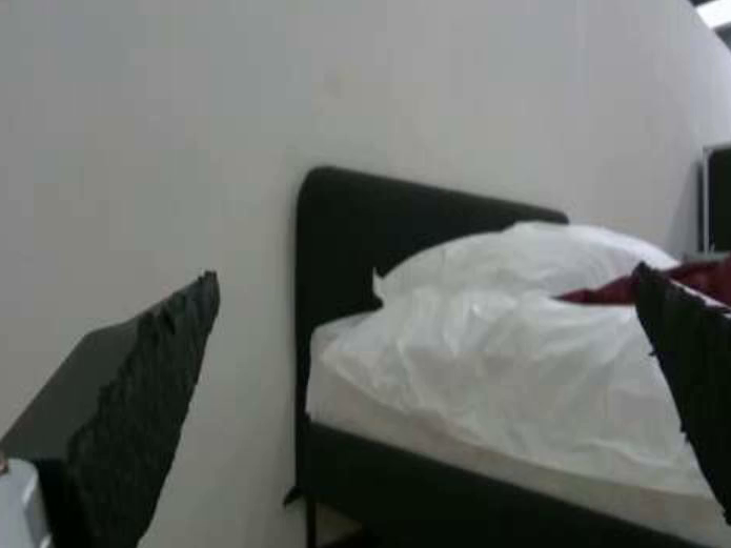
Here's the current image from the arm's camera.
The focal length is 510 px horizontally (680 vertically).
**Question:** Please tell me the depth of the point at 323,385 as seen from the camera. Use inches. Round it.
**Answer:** 47

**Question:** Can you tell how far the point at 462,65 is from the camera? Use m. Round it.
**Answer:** 1.75

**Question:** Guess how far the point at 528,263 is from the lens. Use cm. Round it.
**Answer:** 116

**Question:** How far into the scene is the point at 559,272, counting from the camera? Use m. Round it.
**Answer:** 1.16

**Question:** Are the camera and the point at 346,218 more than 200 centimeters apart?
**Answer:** no

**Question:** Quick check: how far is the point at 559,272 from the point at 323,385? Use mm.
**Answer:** 581

